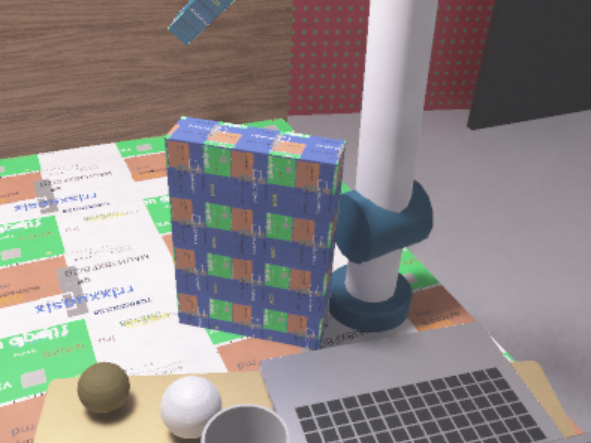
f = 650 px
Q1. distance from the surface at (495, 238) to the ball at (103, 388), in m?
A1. 2.018 meters

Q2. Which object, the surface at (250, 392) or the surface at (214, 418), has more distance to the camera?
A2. the surface at (250, 392)

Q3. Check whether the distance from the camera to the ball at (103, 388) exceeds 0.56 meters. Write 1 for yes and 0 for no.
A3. 1

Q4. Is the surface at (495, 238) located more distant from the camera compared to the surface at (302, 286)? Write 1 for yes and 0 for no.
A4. 1

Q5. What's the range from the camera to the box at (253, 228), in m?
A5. 0.746 meters

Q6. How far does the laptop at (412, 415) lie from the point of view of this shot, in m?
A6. 0.732 meters

